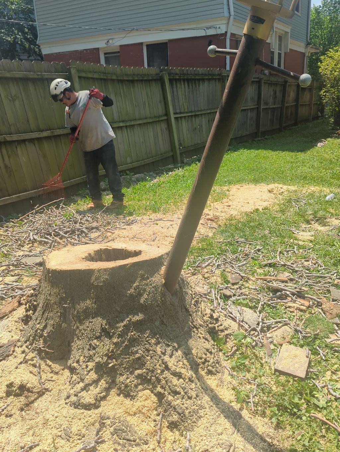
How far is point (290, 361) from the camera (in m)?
2.195
